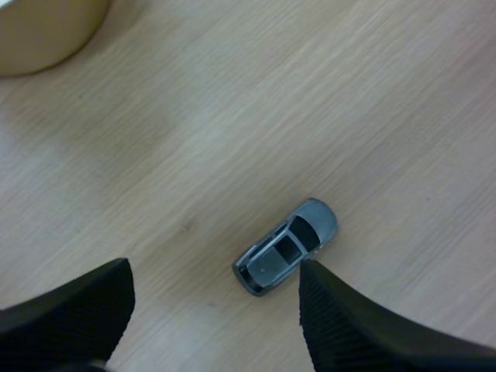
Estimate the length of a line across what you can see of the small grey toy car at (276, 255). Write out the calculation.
True size ≈ 6.6 cm
Opposite edges: (243, 284), (330, 209)
Apparent size = √((330 - 243)² + (284 - 209)²) = 115 px
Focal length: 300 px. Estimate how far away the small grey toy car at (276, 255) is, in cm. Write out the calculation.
Distance from the camera = focal length · true size / apparent size = 300 · 6.6 / 115 = 17.2 cm
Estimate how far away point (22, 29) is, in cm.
16.6
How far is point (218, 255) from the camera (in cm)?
18.4
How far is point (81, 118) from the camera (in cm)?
19.6
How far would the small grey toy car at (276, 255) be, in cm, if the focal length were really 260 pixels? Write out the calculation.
Distance from the camera = focal length · true size / apparent size = 260 · 6.6 / 115 = 14.9 cm
